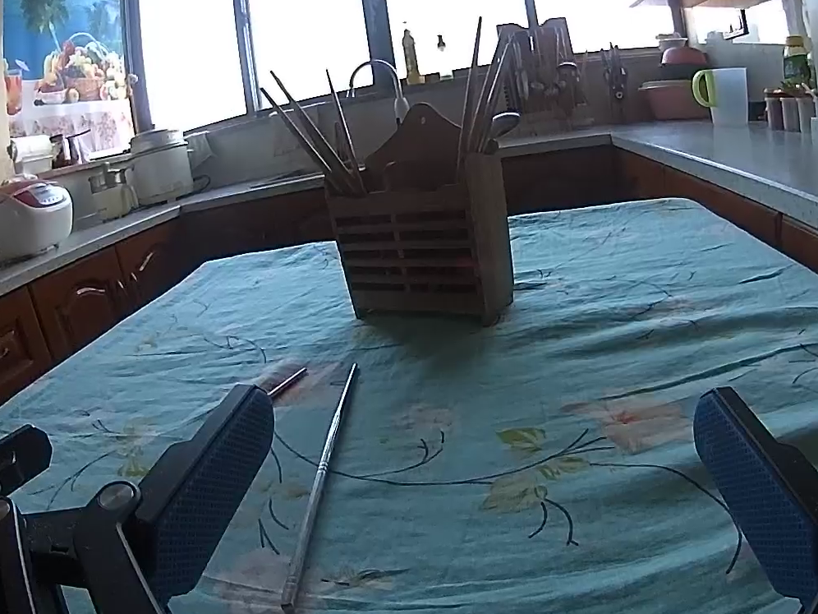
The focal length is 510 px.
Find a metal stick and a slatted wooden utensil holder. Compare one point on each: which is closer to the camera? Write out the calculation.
Metal stick: at (321, 473), depth ≈ 24.2 cm
Slatted wooden utensil holder: at (426, 242), depth ≈ 41.1 cm
Depths: 24.2 < 41.1
Closer: metal stick
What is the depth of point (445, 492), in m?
0.222
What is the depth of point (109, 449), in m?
0.263
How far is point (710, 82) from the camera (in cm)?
121.7
